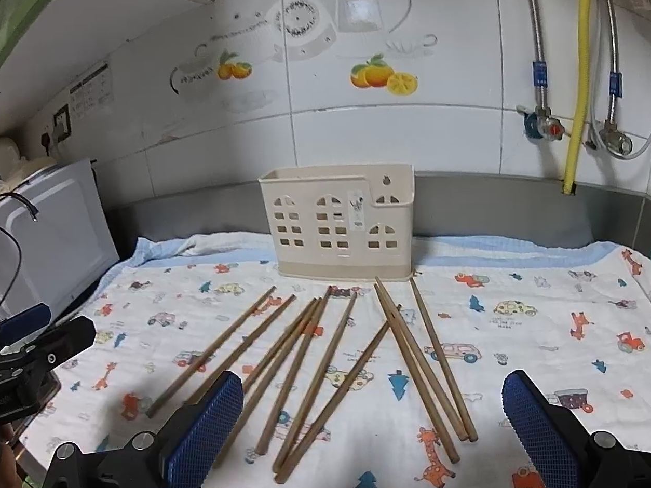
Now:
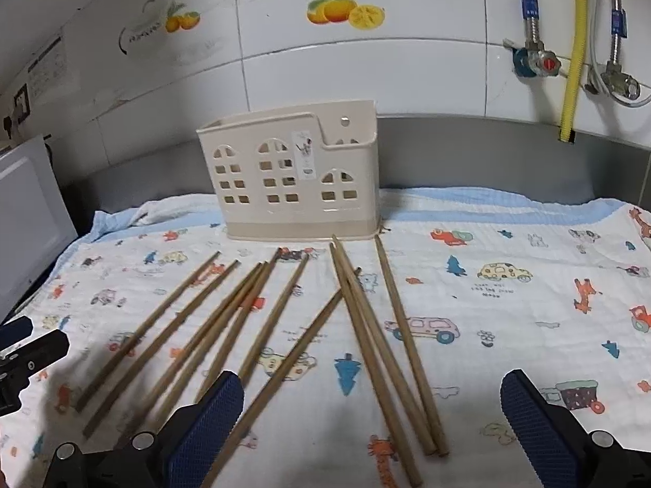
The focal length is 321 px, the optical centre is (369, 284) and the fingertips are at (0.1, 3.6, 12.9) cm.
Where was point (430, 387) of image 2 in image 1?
[461, 393]
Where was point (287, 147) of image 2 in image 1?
[342, 202]
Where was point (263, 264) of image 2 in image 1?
[318, 299]
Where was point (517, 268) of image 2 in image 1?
[525, 305]
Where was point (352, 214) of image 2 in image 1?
[392, 260]
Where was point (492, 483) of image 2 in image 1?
[509, 460]
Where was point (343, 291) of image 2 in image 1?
[390, 323]
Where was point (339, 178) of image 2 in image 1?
[384, 230]
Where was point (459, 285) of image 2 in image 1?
[479, 319]
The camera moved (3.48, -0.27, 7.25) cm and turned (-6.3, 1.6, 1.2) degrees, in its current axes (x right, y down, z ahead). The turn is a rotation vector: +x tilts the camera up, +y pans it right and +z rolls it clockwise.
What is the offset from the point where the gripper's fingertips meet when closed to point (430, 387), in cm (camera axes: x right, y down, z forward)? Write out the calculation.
Match in image 1: (461, 393)
Lens distortion: too large to triangulate
Depth ≈ 20.1 cm
Right of the camera ≈ 4.0 cm
Down from the camera ≈ 6.8 cm
From the fingertips = (right, down, depth) - fingertips = (4.0, 6.8, 20.1) - (0.1, 3.6, 12.9) = (3.9, 3.2, 7.2) cm
Between the fingers? no
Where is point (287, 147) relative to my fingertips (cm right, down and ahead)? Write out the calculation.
Match in image 1: (342, 202)
Lens distortion: too large to triangulate
Depth ≈ 28.5 cm
Right of the camera ≈ -8.0 cm
Down from the camera ≈ -13.3 cm
From the fingertips = (right, down, depth) - fingertips = (-8.0, -13.3, 28.5) - (0.1, 3.6, 12.9) = (-8.1, -16.9, 15.6) cm
Between the fingers? no
